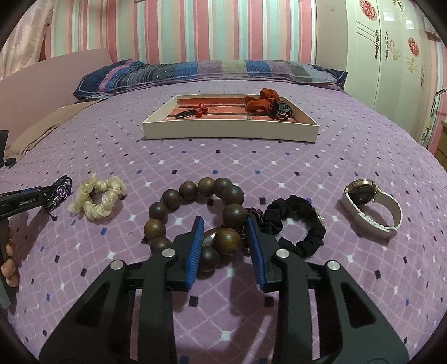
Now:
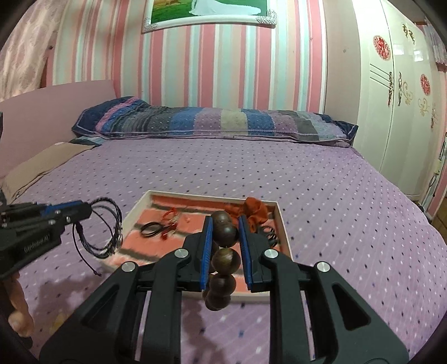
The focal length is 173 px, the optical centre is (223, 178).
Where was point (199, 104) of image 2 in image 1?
[196, 60]
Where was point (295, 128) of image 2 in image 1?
[289, 71]
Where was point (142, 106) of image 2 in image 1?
[141, 65]
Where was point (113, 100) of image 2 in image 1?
[112, 65]
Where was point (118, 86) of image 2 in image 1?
[114, 53]
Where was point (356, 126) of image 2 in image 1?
[346, 72]
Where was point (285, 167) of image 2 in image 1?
[285, 92]
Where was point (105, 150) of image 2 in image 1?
[114, 99]
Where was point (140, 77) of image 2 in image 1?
[137, 42]
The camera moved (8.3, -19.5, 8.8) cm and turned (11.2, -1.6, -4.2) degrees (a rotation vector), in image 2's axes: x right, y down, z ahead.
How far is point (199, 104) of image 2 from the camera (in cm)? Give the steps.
Match in image 1: (196, 60)
Lens distortion: too large to triangulate
Estimated depth ~ 157.8 cm
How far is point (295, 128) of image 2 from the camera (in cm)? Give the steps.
Match in image 1: (289, 71)
Lens distortion: too large to triangulate
Estimated depth ~ 102.3 cm
